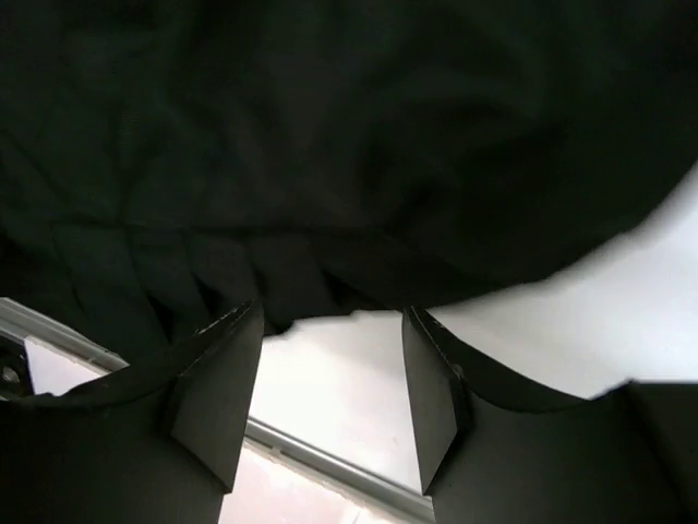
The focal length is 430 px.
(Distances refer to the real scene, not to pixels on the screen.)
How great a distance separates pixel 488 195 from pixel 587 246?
5.5 centimetres

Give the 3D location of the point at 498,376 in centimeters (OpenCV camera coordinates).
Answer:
(3.0, 2.2, 8.6)

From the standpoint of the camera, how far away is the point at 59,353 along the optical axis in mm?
416

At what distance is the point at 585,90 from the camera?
182 mm

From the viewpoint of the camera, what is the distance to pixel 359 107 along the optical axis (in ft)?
0.662

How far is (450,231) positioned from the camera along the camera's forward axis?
0.219m

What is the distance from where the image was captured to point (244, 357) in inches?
5.15

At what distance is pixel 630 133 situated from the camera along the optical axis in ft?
0.604

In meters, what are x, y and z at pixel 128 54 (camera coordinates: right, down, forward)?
(-0.128, -0.124, 0.244)

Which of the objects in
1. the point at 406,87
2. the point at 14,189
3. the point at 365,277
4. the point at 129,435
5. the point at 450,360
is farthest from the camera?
the point at 14,189

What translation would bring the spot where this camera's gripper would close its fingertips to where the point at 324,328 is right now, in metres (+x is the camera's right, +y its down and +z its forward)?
(-0.011, 0.024, 0.145)

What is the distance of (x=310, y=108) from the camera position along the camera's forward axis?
8.24 inches

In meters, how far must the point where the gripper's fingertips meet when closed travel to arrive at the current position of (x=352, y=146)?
0.099

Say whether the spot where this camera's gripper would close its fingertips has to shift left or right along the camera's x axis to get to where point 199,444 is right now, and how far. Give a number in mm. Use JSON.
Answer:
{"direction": "left", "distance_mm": 26}

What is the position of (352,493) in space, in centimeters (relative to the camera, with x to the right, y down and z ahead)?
(0.3, 18.4, 34.6)

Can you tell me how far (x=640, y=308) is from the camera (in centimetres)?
21.9

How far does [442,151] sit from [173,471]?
0.578 ft

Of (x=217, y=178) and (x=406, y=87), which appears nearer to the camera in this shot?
(x=406, y=87)

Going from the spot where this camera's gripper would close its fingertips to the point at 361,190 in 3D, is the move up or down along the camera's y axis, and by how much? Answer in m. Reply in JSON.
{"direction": "up", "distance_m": 0.057}

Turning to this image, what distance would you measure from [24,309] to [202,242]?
0.881ft

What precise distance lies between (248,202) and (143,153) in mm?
79

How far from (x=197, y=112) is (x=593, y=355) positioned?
25.7cm

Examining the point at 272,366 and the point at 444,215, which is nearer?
the point at 444,215

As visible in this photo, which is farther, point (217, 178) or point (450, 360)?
point (217, 178)

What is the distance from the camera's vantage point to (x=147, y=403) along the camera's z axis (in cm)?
6.8

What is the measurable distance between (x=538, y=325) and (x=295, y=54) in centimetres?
19.3

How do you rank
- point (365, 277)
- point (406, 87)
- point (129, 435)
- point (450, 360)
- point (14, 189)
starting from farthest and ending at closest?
point (14, 189) > point (365, 277) > point (406, 87) > point (450, 360) > point (129, 435)
